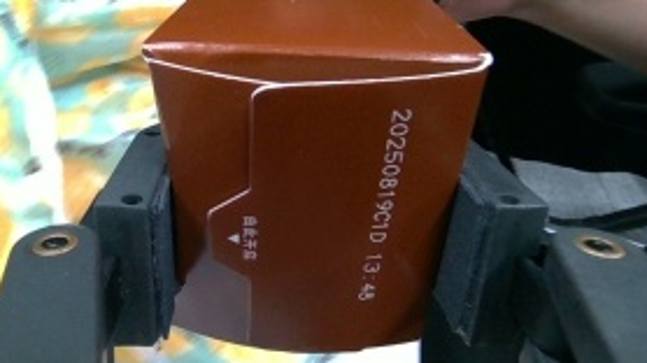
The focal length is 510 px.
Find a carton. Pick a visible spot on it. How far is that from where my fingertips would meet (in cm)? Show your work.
Where the fingertips would meet: at (307, 169), depth ≈ 11.2 cm
Carton: at (315, 171), depth ≈ 7.9 cm
Forward = object depth - fingertip depth = 7.9 - 11.2 = -3.3 cm
Right of the fingertips ≈ -0.2 cm
Down from the fingertips ≈ 0.0 cm
Straight-line distance = √(forward² + right² + down²) = √((-3.3)² + (-0.2)² + 0.0²) = 3.3 cm
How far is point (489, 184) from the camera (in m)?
0.081
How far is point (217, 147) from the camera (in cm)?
7.8
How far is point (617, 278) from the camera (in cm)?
6.5
